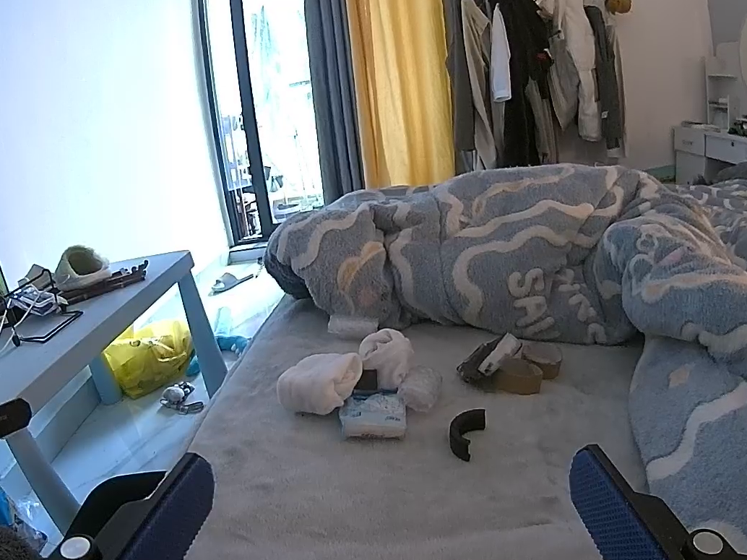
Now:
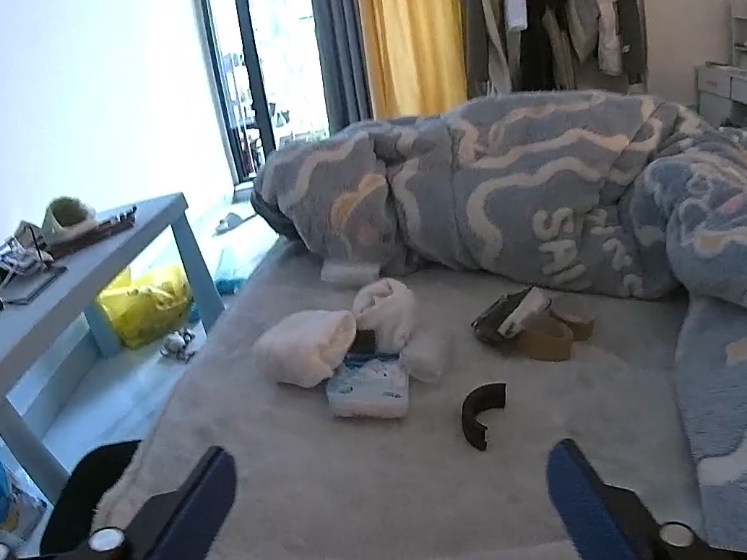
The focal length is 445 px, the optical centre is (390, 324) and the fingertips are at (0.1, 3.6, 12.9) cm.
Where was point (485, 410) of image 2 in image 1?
[469, 431]
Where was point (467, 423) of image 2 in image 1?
[454, 440]
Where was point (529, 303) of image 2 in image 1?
[504, 346]
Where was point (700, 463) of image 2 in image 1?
[648, 465]
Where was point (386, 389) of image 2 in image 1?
[388, 414]
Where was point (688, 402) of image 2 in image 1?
[639, 422]
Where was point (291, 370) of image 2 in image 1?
[309, 400]
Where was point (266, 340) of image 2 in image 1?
[288, 377]
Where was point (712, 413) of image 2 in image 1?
[657, 427]
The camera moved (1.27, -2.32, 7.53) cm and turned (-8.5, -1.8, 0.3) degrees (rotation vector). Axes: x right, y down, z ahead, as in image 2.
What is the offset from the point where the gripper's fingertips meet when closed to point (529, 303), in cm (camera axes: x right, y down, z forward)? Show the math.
In image 1: (504, 346)
Lens distortion: too large to triangulate
Estimated depth ≈ 34.8 cm
Right of the camera ≈ 11.3 cm
Down from the camera ≈ -1.7 cm
From the fingertips = (right, down, depth) - fingertips = (11.3, -1.7, 34.8) - (0.1, 3.6, 12.9) = (11.2, -5.3, 21.9) cm
Between the fingers? no
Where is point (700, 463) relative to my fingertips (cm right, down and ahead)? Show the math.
In image 1: (648, 465)
Lens distortion: large, but it has little effect on this depth
Corrected for the turn = (648, 465) rotated by (8.5, 1.8, -0.3) degrees = (658, 396)
Disparity in y = 396 - 463 = -67 px
Pixels from centre = 396 - 324 = 72 px
Depth = (focal length × move down - pixels from centre × move ahead) / disparity = (445 × (-2.32) - 72 × 7.53) / (-67) = (-1032.4 - 542.16) / (-67) = -1574.56 / (-67) = 23.5 cm
Right of the camera ≈ 20.9 cm
Down from the camera ≈ 9.3 cm
From the fingertips = (right, down, depth) - fingertips = (20.9, 9.3, 23.5) - (0.1, 3.6, 12.9) = (20.8, 5.7, 10.6) cm
Between the fingers? no
